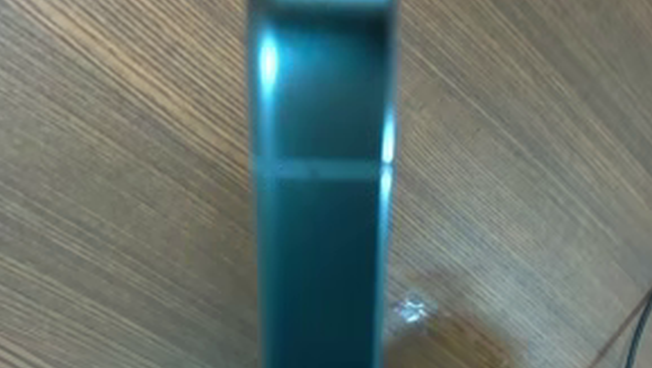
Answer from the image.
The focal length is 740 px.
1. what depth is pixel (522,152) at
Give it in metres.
Pixel (522,152) sits about 0.405 metres away.
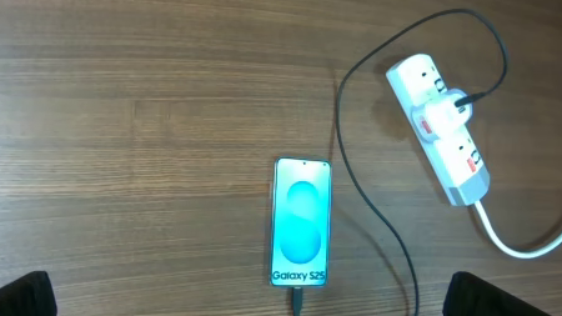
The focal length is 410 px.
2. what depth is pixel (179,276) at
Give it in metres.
Pixel (179,276) sits about 0.427 metres away.
